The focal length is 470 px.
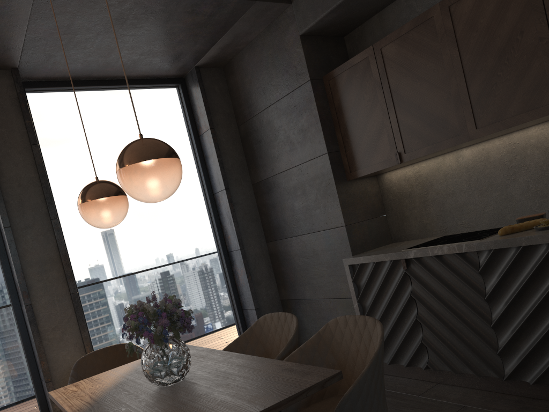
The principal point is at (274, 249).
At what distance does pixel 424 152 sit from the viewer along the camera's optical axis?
322 centimetres

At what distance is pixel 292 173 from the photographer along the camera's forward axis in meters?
4.21

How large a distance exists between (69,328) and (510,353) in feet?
10.3

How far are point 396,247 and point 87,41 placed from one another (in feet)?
9.18

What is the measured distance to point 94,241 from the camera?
4147mm

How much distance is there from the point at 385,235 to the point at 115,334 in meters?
2.51

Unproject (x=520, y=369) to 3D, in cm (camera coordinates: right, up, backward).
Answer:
(143, -70, -276)

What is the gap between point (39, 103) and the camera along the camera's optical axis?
13.2ft

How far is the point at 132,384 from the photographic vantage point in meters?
2.20

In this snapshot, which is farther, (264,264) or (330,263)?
(264,264)

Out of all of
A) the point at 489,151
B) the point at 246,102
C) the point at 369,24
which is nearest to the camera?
the point at 489,151

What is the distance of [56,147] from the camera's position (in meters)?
4.05

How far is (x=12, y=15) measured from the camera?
2.97 meters

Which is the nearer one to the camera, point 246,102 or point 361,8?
point 361,8

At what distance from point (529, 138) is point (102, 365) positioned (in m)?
3.06

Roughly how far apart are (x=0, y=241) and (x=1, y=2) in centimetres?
175

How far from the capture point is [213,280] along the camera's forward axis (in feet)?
15.5

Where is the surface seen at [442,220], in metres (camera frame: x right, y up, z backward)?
(1.29, 0.22, -3.63)

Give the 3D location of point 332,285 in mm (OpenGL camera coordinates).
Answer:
(500, -310, -4110)

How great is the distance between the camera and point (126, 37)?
3.63 m

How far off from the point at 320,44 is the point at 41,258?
9.18 ft

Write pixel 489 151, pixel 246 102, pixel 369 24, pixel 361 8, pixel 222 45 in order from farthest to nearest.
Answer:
pixel 246 102 > pixel 222 45 > pixel 369 24 > pixel 361 8 > pixel 489 151

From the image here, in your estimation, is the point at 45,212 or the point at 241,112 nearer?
the point at 45,212
